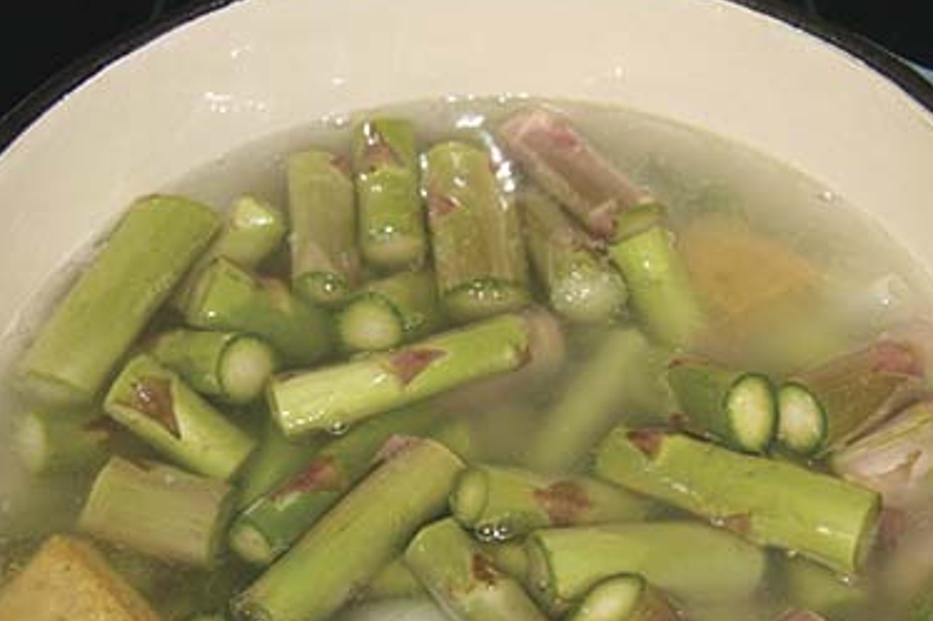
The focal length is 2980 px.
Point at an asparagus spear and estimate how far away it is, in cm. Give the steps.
Pixel: (400, 375)
Opposite edges: (273, 415), (545, 320)
Span in pixels = √((545 - 273)² + (415 - 320)²) = 288 px
Physical span ≈ 5.7 cm
Depth = focal length × physical span / span in pixels = 2980 × 5.7 / 288 = 59.0 cm
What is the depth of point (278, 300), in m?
0.608
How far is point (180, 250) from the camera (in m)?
0.620
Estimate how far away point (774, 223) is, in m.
0.639
